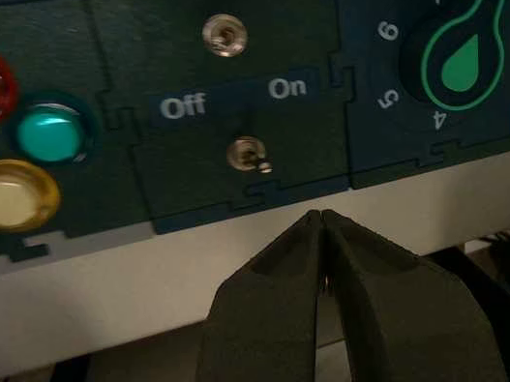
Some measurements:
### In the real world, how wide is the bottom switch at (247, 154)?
2 centimeters

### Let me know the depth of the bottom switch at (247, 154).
20 centimeters

